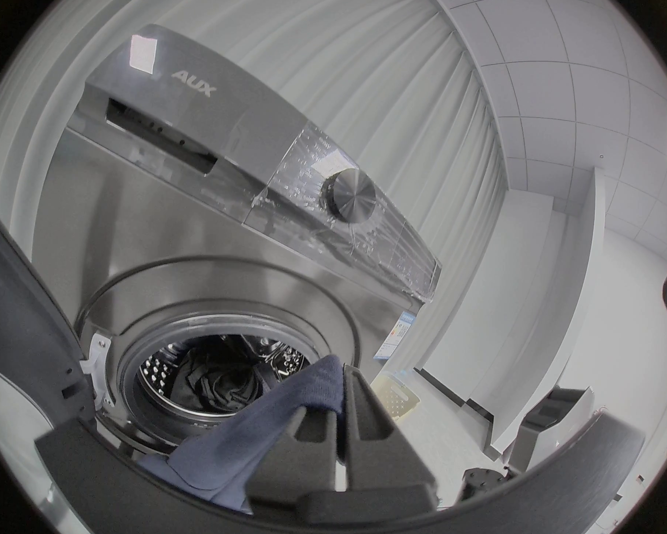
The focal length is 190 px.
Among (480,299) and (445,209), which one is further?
(480,299)

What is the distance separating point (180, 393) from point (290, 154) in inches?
20.98

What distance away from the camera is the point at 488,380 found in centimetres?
162.0

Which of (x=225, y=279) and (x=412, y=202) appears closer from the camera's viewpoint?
(x=225, y=279)

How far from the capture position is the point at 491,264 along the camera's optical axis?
194.3 centimetres

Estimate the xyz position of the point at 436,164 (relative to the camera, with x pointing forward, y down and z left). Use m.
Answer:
(1.051, -0.668, -0.662)

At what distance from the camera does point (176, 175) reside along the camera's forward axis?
0.12m

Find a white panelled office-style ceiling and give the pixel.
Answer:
(572,81)

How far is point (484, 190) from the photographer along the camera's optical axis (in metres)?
1.53

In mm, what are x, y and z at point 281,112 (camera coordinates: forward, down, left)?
(145, -144, 49)

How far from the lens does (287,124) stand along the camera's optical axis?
0.15 m

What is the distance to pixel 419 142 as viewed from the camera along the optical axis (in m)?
0.92

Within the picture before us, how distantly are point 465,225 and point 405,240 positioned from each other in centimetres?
167.8

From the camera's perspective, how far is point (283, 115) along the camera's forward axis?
0.483 ft

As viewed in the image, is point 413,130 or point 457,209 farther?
point 457,209

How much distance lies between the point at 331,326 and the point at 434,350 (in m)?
2.45

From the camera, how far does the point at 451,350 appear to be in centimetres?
198.1

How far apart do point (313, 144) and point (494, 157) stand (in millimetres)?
2457
